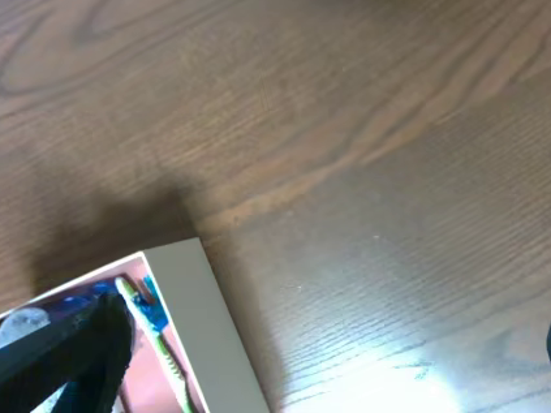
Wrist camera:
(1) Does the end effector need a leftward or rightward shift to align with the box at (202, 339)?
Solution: left
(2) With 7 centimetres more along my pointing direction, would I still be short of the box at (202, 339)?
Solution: Yes.
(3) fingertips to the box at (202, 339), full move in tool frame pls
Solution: Left: 10.8 centimetres, down: 18.3 centimetres, forward: 17.5 centimetres.
